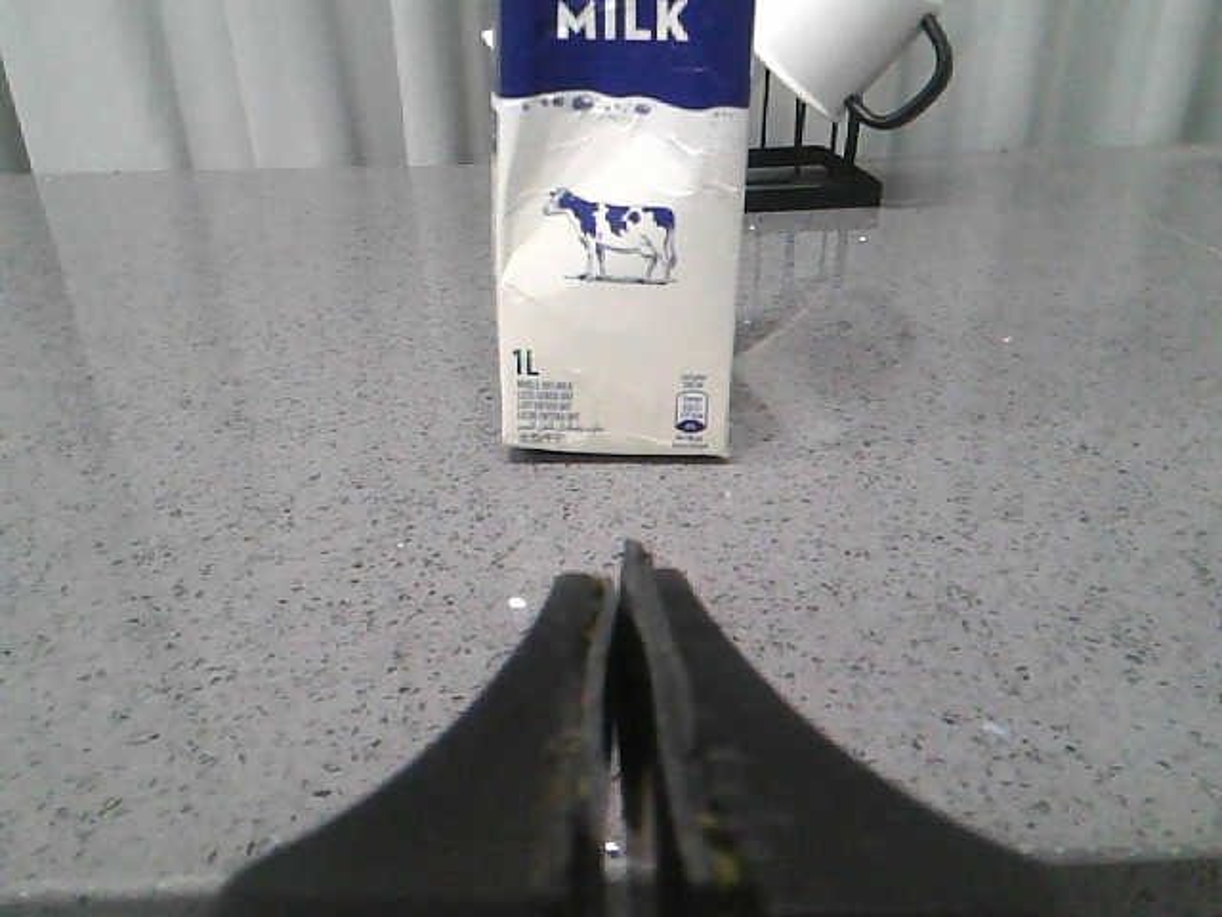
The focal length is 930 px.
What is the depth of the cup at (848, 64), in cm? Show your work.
Physical size: about 10.3 cm
Endpoints: (768, 64), (951, 64)
Apparent size = 951 - 768 = 183 px
Depth = focal length * physical size / apparent size = 930 * 10.3 / 183 = 52.3 cm
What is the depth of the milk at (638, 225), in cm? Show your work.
Physical size: about 7.0 cm
Endpoints: (495, 222), (740, 228)
Apparent size = sqrt((740 - 495)^2 + (228 - 222)^2) = 245 px
Depth = focal length * physical size / apparent size = 930 * 7.0 / 245 = 26.6 cm
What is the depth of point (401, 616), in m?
0.236
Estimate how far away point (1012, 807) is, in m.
0.181
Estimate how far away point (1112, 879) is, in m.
0.170
